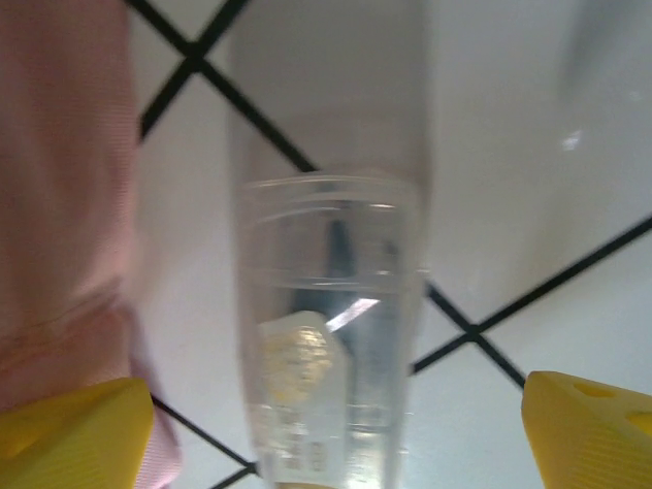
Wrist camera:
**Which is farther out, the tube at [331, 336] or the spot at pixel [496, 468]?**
The spot at pixel [496, 468].

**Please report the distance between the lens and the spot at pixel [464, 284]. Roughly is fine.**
11 centimeters.

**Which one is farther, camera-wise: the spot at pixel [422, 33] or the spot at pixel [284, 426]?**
The spot at pixel [284, 426].

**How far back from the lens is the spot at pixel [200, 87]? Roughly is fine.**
9 centimeters.

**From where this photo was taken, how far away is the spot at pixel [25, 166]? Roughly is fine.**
10 centimeters.

